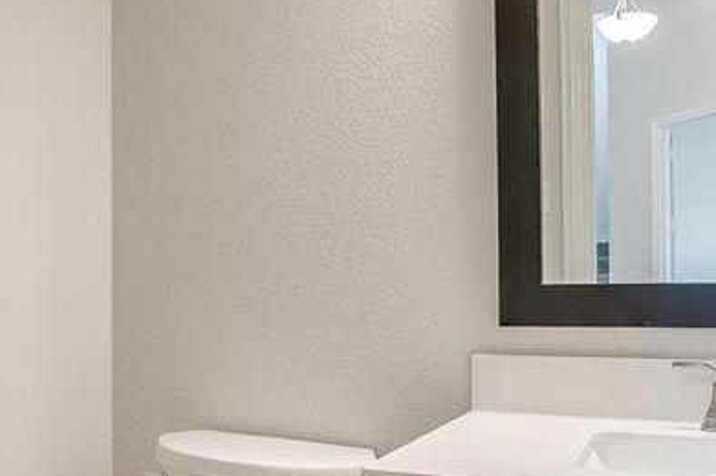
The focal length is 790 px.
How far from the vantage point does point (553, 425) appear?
130cm

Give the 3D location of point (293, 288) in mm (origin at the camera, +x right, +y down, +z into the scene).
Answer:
(-135, 106, 1603)

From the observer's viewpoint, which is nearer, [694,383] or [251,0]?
[694,383]

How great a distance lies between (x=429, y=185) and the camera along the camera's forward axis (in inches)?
59.9

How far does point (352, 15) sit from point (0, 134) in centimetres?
73

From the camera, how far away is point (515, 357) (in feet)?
4.64

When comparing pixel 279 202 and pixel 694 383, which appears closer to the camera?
pixel 694 383

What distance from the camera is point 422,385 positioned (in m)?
1.50

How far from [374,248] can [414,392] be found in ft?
0.95

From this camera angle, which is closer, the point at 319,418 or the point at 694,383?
the point at 694,383

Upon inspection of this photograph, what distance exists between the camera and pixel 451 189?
1509 mm

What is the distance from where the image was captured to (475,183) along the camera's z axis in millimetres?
1498

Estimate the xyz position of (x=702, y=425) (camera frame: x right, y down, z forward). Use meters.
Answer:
(0.52, 0.29, 1.26)

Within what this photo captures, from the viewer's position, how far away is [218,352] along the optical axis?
5.42 ft

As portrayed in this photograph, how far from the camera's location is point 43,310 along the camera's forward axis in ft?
5.13

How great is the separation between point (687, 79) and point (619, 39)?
0.13 meters

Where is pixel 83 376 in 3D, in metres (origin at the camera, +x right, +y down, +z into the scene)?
(-0.61, 0.31, 1.67)

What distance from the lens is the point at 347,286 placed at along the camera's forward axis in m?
1.56

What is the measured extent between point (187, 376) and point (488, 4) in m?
0.95

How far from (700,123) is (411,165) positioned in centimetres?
48

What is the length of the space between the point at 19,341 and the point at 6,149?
0.38 meters
